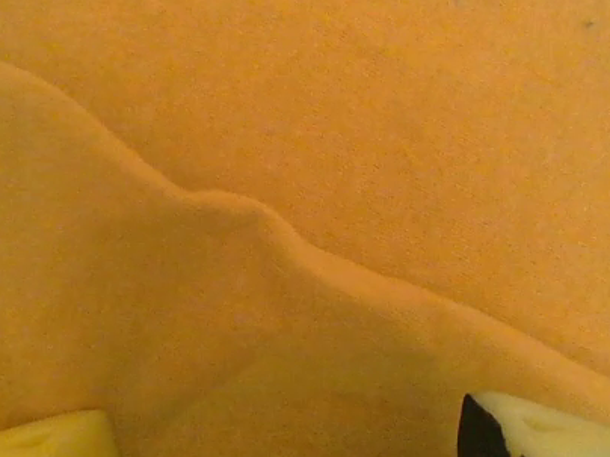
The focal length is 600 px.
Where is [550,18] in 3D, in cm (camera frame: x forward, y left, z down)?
(11.0, -4.5, -3.9)

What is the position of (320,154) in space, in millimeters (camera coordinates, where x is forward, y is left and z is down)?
(101, -3, -13)

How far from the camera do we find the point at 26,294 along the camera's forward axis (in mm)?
89

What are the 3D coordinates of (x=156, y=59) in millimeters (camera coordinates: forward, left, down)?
(96, 25, -28)

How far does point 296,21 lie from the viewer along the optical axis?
0.100m

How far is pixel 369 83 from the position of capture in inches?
4.02

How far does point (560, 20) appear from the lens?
0.361ft

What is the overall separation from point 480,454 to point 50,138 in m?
0.079

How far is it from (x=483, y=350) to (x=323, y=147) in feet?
0.145

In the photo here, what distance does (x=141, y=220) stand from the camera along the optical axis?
94 millimetres

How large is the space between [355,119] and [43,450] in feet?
0.223

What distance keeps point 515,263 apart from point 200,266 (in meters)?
0.055

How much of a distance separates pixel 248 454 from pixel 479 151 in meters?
0.064

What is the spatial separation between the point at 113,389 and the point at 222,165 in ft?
0.127

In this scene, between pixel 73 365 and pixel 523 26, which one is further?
pixel 523 26

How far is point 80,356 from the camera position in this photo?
3.41 inches

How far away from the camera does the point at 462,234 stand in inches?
4.13

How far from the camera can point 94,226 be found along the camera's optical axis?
0.093 meters

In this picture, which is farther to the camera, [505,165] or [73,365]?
[505,165]

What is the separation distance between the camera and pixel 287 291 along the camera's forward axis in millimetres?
91
